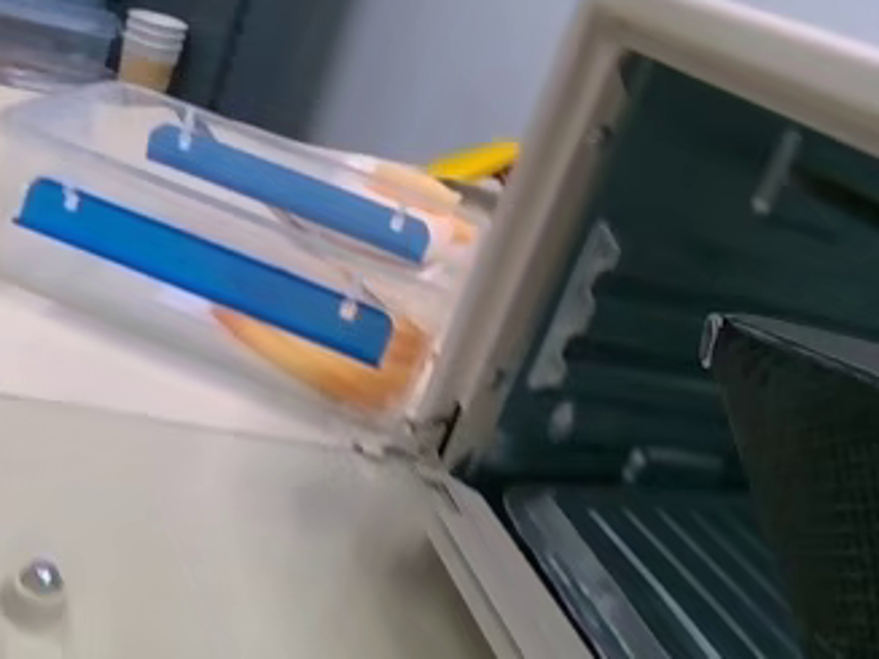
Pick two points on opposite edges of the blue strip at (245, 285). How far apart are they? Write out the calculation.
Physical size ≈ 14.9 cm
Edge pixels: (25, 198), (387, 341)
Size in pixels = √((387 - 25)² + (341 - 198)²) = 389 px
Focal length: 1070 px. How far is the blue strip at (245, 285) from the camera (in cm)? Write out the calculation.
Distance from the camera = focal length · physical size / size in pixels = 1070 · 14.9 / 389 = 41.0 cm
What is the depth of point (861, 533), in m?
0.08
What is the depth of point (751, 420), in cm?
9.5
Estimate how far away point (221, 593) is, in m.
0.29
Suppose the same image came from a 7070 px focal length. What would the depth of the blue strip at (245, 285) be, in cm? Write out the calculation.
Distance from the camera = focal length · physical size / size in pixels = 7070 · 14.9 / 389 = 270.8 cm
